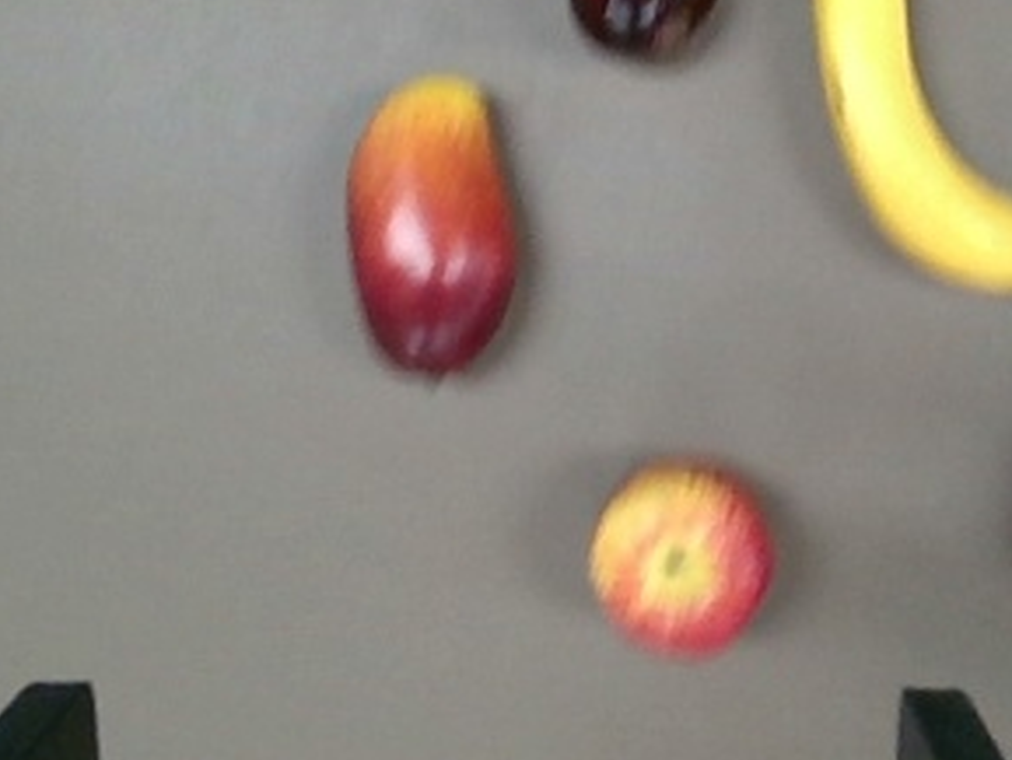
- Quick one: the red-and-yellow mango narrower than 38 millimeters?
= no
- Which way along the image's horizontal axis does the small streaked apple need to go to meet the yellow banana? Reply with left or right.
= right
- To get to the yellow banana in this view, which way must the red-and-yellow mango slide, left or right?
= right
